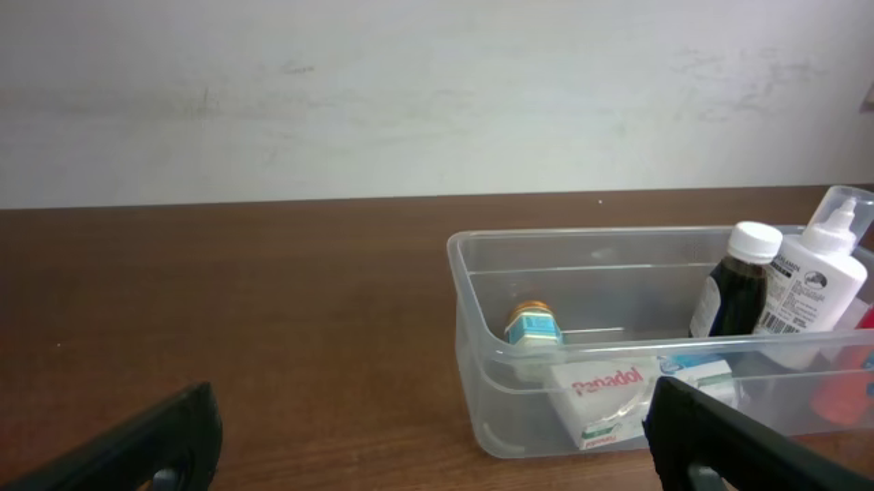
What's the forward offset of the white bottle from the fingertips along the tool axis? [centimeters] 20.6
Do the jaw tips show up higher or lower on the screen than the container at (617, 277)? lower
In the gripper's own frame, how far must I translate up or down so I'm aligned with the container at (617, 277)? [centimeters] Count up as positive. -10.5
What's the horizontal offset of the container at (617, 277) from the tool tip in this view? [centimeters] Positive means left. -14.3
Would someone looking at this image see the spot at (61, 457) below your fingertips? yes
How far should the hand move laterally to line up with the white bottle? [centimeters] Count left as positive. -27.5
